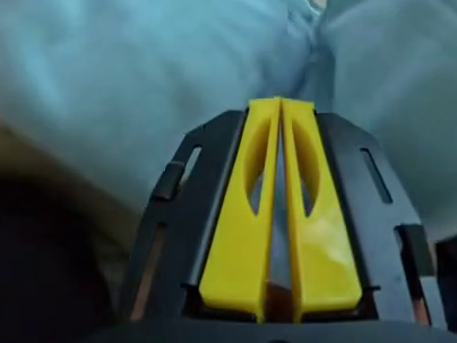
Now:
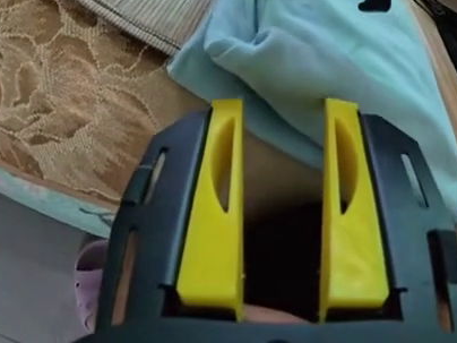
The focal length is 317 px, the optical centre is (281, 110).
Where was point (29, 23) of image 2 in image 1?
out of view
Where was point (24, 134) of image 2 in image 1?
out of view
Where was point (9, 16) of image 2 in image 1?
out of view
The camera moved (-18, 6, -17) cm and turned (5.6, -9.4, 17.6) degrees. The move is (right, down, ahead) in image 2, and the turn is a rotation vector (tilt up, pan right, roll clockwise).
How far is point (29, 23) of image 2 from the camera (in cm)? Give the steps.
Match in image 1: out of view, so can't triangulate
Depth by eye ≈ 29.2 cm
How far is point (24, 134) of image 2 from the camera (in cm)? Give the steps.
Match in image 1: out of view, so can't triangulate
Depth by eye ≈ 32.2 cm
